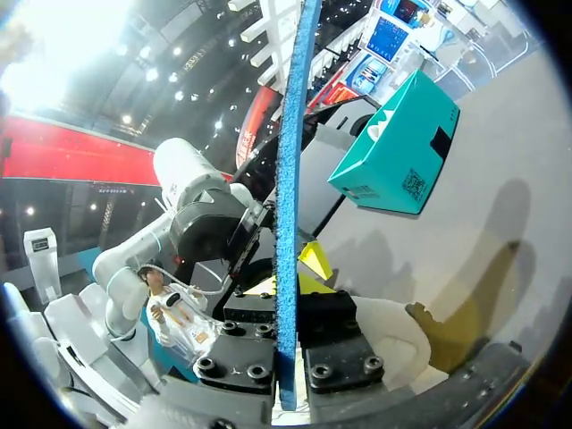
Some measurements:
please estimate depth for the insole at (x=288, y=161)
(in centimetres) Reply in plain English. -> About 6.5 centimeters from the camera.
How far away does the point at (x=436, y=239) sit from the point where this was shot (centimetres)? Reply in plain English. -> About 20.4 centimeters.
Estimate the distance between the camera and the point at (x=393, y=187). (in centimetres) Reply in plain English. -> Estimated at 27.9 centimeters.
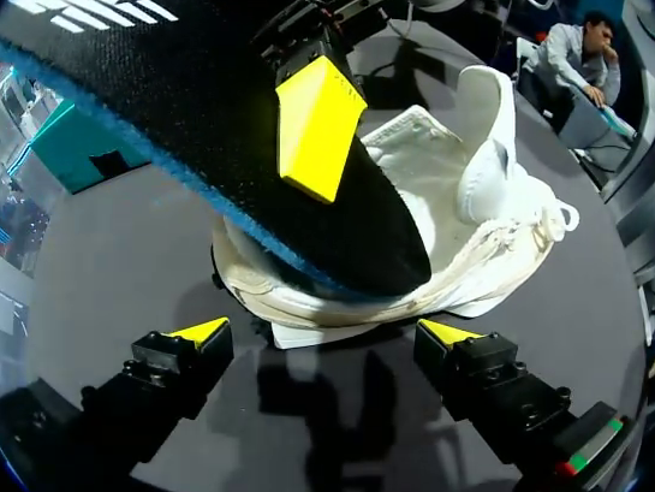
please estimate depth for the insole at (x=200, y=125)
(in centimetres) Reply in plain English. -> About 4.6 centimeters from the camera.
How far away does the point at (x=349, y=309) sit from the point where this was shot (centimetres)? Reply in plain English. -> About 11.6 centimeters.
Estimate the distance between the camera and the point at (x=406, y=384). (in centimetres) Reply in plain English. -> Estimated at 16.3 centimeters.
